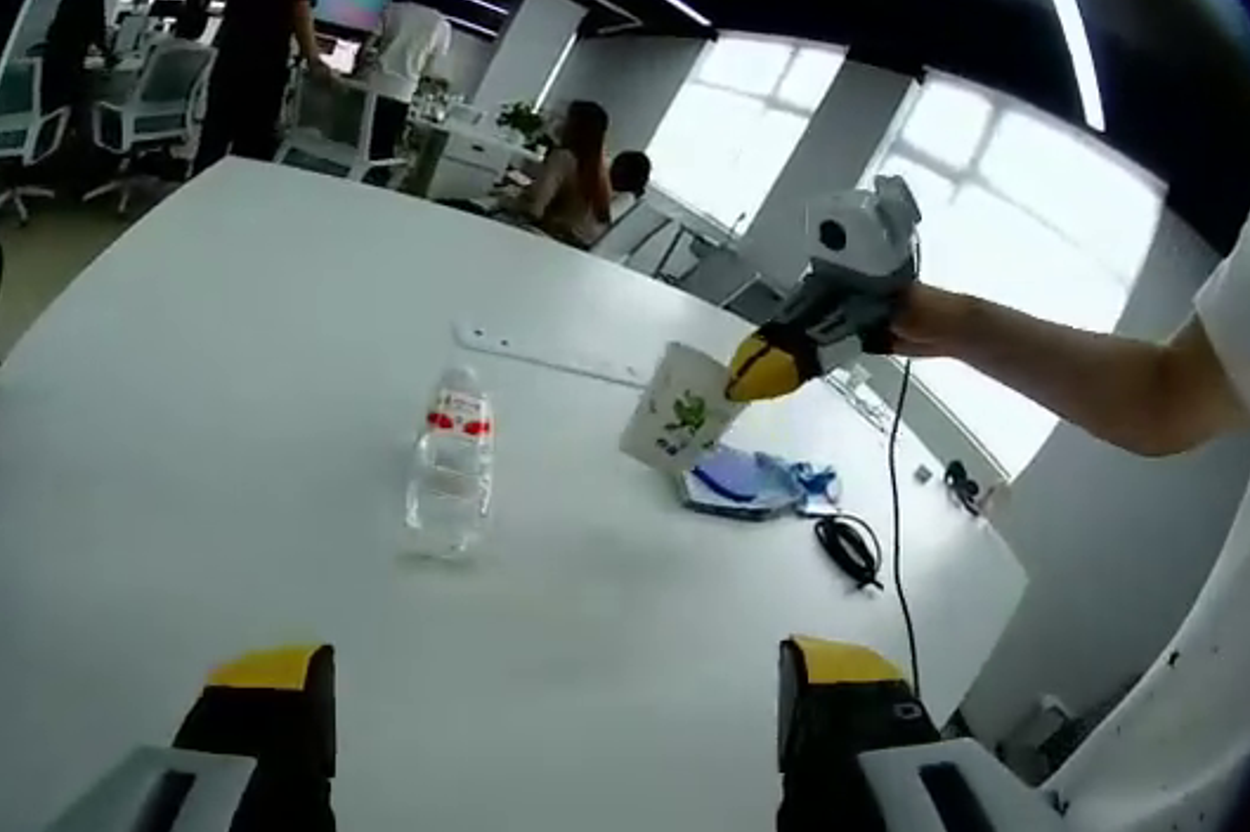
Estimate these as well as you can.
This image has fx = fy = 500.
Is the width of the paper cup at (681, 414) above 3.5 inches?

nope

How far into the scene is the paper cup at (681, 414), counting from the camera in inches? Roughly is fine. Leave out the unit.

13

